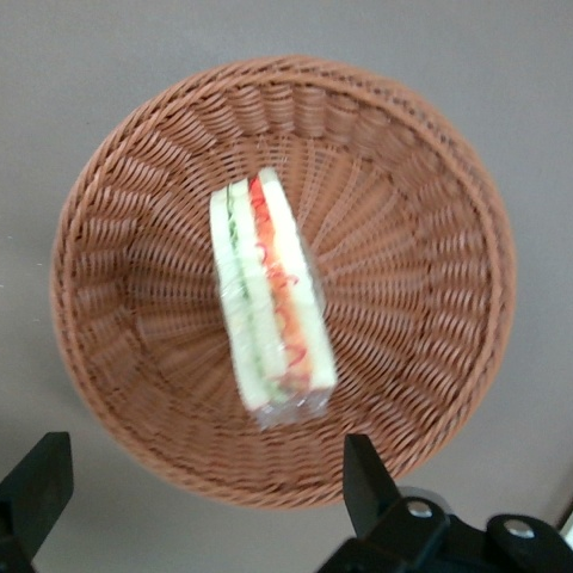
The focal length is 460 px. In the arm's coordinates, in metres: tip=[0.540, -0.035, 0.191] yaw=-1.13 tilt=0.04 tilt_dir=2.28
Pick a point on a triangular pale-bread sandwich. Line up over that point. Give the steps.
Triangular pale-bread sandwich: pixel (270, 300)
Where the gripper would land: (236, 317)
Offset right in the image ≈ 0.024 m
Offset up in the image ≈ 0.034 m
Image right, in the arm's axes = (cos(yaw), sin(yaw)) = (cos(-1.13), sin(-1.13)) = (0.427, -0.904)
Image up, in the arm's axes = (-sin(yaw), cos(yaw)) = (0.904, 0.427)
Move = offset right × image right + offset up × image up = 0.024 × (0.427, -0.904) + 0.034 × (0.904, 0.427) = (0.041, -0.007) m
New position = tip + move = (0.540, -0.035) + (0.041, -0.007) = (0.581, -0.042) m
Distance to move = √(0.041² + (-0.007)²) = 0.042 m
Lined up before moving (within 0.02 m)? 0.042 ≥ 0.02, so no
